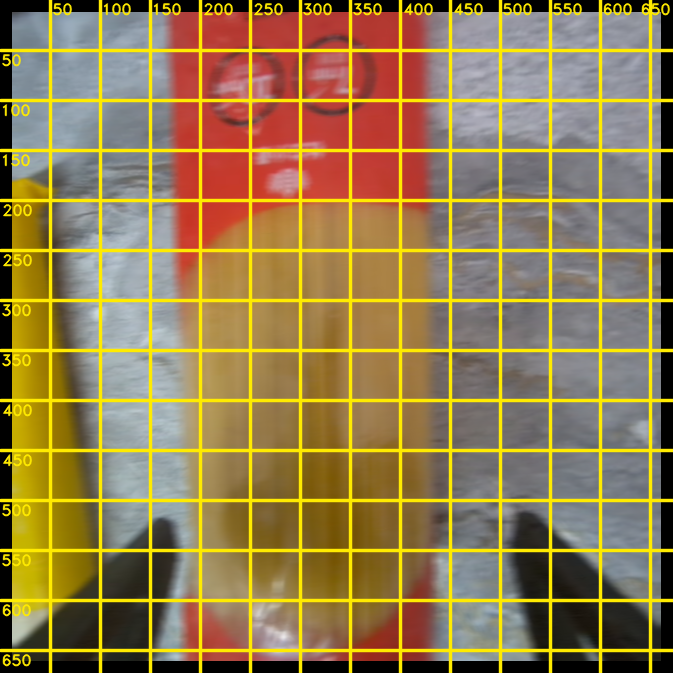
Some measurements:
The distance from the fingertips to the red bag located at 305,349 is 4.7 cm.
